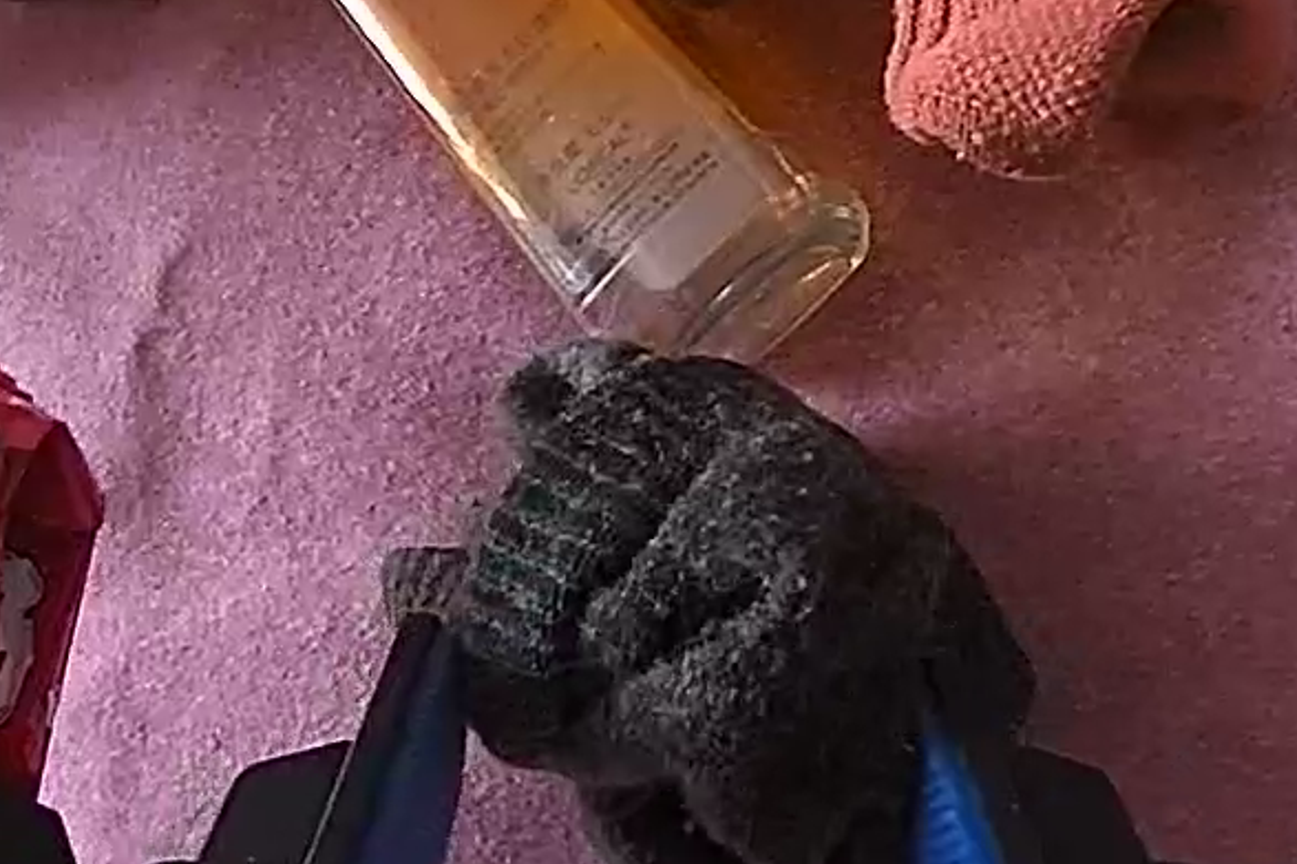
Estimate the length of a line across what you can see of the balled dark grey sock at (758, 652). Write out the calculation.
Physical span ≈ 3.8 cm
Endpoints: (577, 787), (938, 520)
Span in the image = √((938 - 577)² + (787 - 520)²) = 449 px
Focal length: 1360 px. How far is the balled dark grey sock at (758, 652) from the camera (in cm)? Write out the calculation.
Distance from the camera = focal length · physical span / span in the image = 1360 · 3.8 / 449 = 11.5 cm
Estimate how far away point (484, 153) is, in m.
0.147
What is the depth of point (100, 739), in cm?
17.6
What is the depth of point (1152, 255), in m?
0.144
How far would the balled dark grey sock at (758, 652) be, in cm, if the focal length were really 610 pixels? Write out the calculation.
Distance from the camera = focal length · physical span / span in the image = 610 · 3.8 / 449 = 5.2 cm
